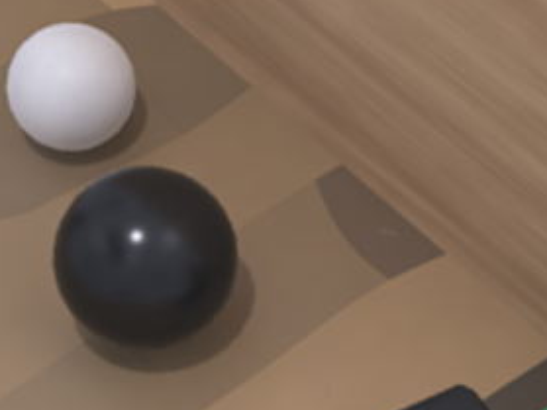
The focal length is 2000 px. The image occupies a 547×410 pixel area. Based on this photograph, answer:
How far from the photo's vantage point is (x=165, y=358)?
62.5 centimetres

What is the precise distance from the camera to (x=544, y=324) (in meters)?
0.618

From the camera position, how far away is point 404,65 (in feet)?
1.994

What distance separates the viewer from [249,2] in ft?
2.207

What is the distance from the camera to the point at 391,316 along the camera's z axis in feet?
2.071

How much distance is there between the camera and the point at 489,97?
1.892 ft

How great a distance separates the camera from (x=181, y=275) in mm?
590

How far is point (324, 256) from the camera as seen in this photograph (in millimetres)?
650
